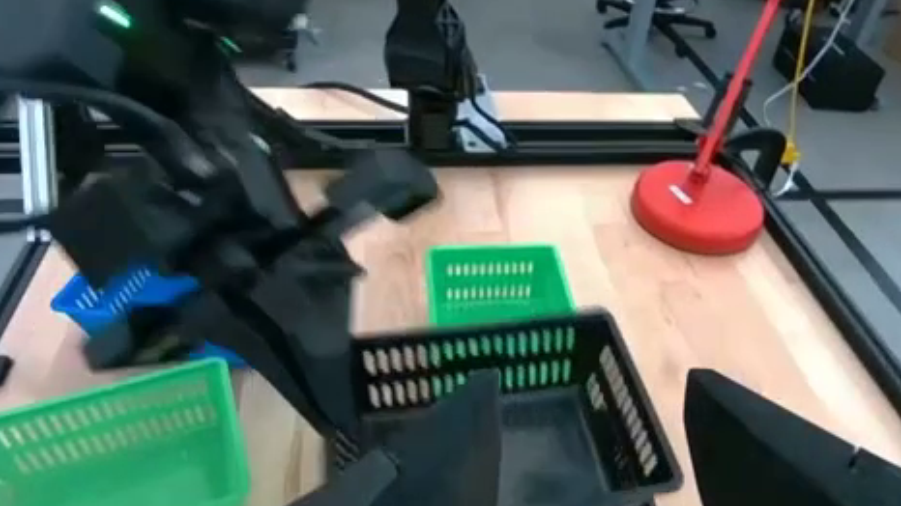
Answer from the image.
1. To get the black basket seen at x=588, y=464 over to the bright green basket seen at x=124, y=450, would it have to go right or left in the image? Return JSON.
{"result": "left"}
2. Would the fingertips stop short of being level with the bright green basket seen at x=124, y=450 if the gripper moved 300 mm the way it points? Return JSON.
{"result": false}
3. Assess: does a 550 mm forward motion of the gripper take the fingertips past the black basket seen at x=588, y=464? Return JSON.
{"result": true}
